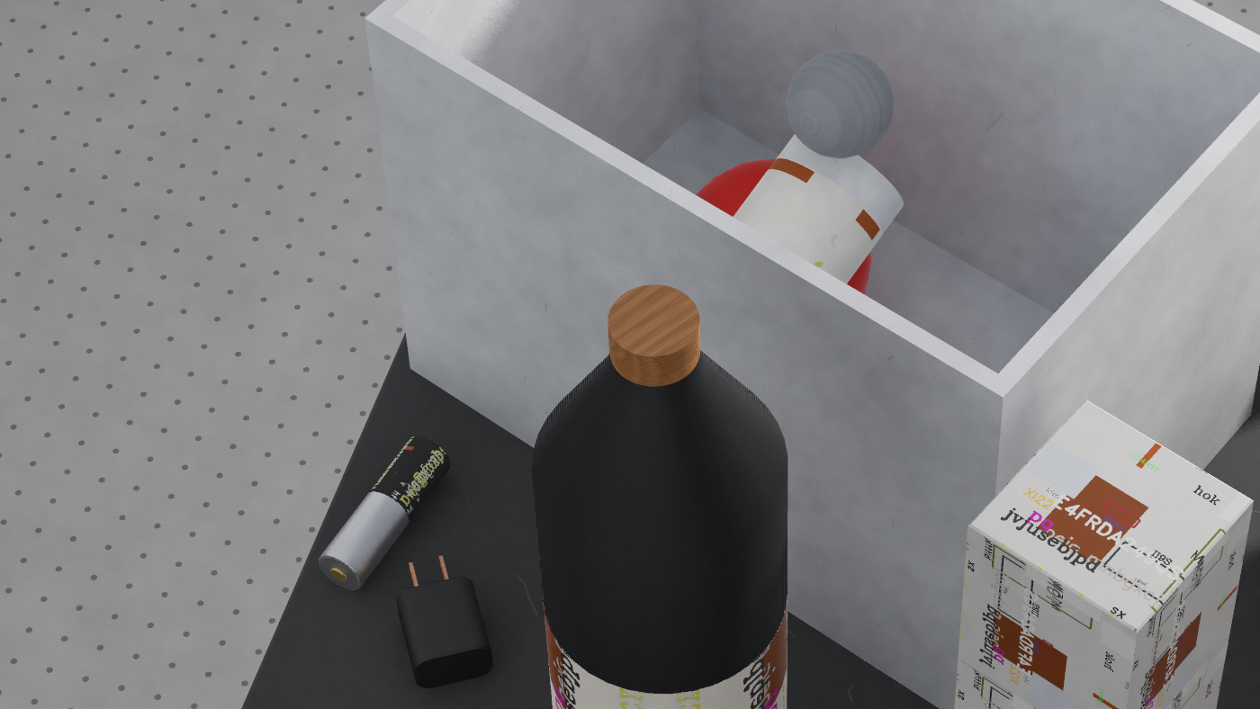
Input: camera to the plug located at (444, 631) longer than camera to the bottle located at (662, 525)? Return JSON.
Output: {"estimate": true}
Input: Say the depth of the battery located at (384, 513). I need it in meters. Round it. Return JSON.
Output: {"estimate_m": 1.5}
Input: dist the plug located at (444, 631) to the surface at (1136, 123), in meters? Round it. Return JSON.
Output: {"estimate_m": 0.3}
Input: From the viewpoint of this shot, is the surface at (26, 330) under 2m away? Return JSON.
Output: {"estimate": false}
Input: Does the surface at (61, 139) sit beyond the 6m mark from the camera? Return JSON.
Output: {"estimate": false}
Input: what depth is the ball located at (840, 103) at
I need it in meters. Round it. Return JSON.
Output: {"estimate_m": 1.4}
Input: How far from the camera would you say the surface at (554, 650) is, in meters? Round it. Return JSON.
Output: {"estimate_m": 1.3}
